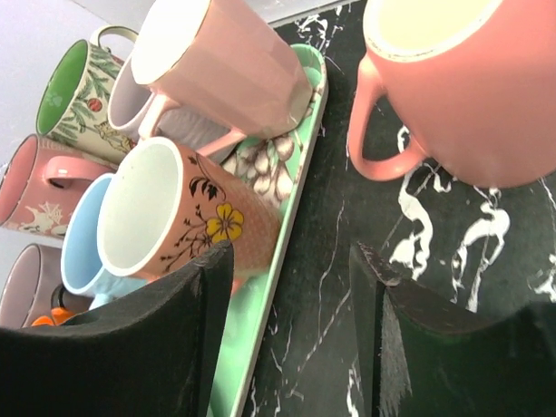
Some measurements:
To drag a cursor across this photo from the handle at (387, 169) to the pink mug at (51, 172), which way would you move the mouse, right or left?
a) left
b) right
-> a) left
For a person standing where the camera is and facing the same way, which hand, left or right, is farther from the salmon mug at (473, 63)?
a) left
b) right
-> a) left
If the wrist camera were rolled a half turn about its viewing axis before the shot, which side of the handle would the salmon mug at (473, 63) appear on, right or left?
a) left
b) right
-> a) left
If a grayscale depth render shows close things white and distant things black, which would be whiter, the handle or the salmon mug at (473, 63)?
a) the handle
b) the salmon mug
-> b) the salmon mug
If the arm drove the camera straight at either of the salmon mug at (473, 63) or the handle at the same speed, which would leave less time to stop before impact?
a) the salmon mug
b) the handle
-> a) the salmon mug
